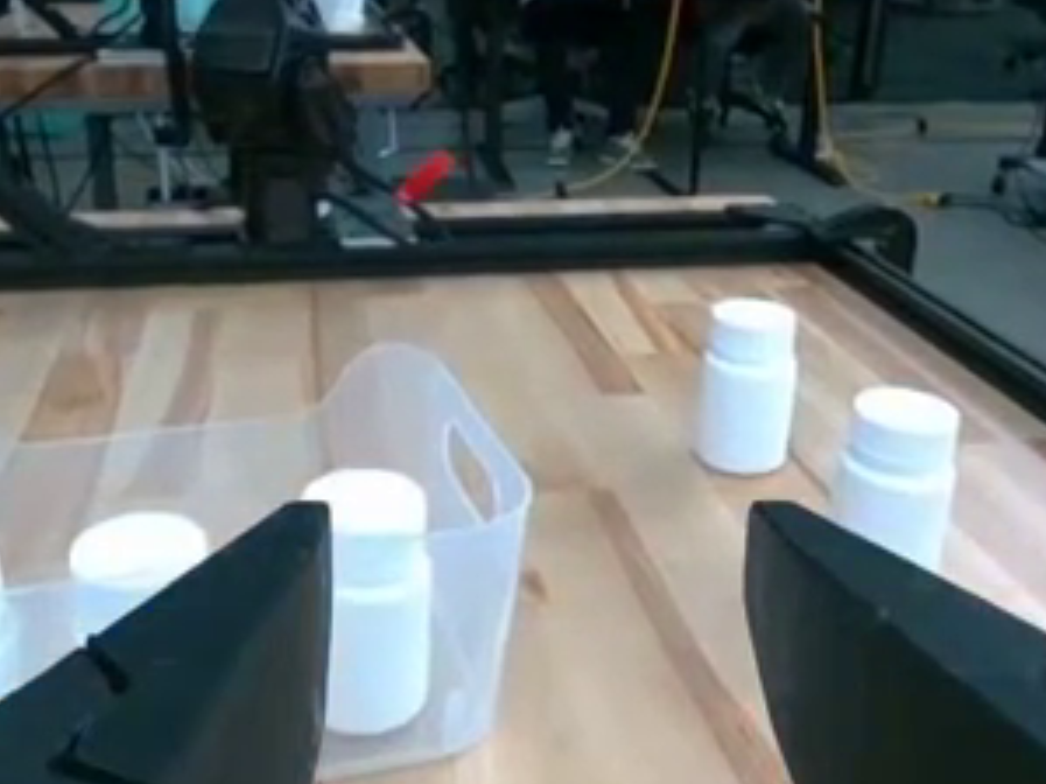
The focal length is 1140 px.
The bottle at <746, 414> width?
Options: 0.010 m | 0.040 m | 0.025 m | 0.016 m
0.040 m
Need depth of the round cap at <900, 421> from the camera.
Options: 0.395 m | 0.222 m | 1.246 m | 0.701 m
0.395 m
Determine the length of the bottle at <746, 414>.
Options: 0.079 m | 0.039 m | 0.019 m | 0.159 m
0.079 m
